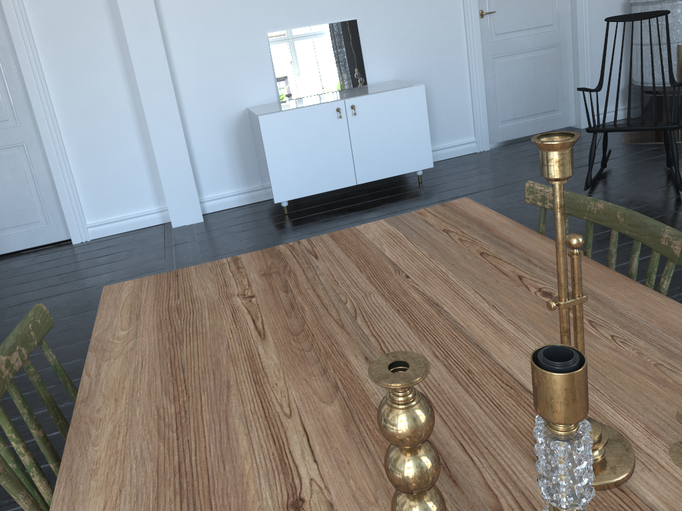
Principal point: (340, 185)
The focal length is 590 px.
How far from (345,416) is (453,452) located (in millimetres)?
171

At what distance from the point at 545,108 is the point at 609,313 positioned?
14.7 feet

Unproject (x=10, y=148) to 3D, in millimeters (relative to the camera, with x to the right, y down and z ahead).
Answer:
(-2281, -255, 4046)

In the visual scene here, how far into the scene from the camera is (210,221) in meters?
4.27

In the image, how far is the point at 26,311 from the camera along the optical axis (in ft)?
10.5

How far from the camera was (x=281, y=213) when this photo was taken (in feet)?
13.7

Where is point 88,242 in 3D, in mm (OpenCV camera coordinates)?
(-1810, 409, 4211)

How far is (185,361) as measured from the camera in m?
1.07

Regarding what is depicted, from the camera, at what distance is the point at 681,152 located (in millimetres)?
4156

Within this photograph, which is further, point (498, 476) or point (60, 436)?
point (60, 436)

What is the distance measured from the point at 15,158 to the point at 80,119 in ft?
1.71

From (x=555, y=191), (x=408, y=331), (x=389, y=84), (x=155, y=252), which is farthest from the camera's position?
(x=389, y=84)

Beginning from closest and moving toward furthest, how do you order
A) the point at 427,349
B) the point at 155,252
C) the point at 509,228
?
1. the point at 427,349
2. the point at 509,228
3. the point at 155,252

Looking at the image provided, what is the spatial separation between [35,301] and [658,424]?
11.0ft

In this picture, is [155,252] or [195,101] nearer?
[155,252]

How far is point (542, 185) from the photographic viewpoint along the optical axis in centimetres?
139

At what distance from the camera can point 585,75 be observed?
5138 millimetres

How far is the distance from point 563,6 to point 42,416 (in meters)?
4.77

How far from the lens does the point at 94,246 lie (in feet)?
13.5

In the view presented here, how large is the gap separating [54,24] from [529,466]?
409 centimetres

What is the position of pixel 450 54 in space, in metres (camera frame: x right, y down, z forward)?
(0.89, -1.06, 4.76)

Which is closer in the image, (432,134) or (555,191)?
(555,191)

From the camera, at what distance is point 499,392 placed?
86 centimetres
